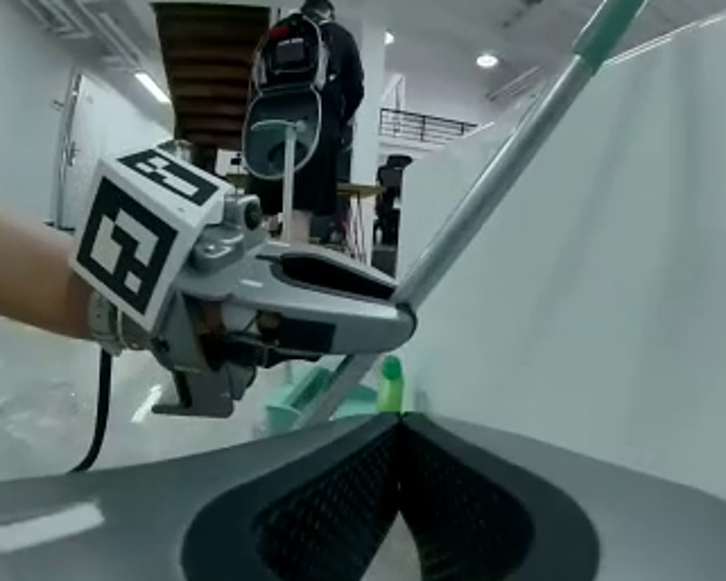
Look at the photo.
point (584, 3) observed depth:
2072 millimeters.
farther item, point (342, 335) vs point (211, 405):
Point (211, 405).
z offset point (415, 380) from point (566, 240):
339 millimeters.
foreground pick, point (690, 168) vs point (381, 211):
Point (690, 168).
point (584, 3) / point (342, 335) distance:
3800 millimeters.
